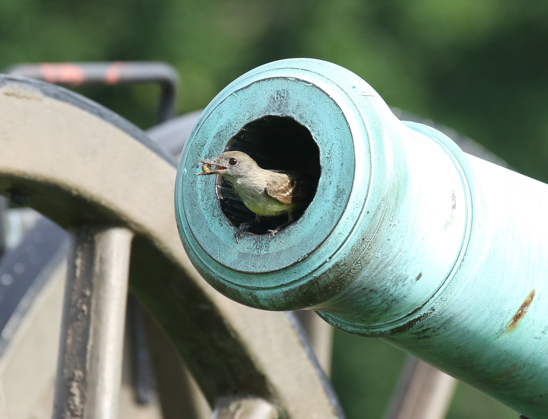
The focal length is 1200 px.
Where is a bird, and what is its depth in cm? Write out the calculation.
Location: (261, 187)
Edge pixels: (198, 160), (301, 208)
Size in pixels = √((301 − 198)² + (208 − 160)²) = 114 px
True size ≈ 11.0 cm
Distance = focal length × true size / size in pixels = 1200 × 11.0 / 114 = 115.8 cm
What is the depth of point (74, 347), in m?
1.403
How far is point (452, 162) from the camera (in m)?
1.155
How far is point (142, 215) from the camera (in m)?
1.435
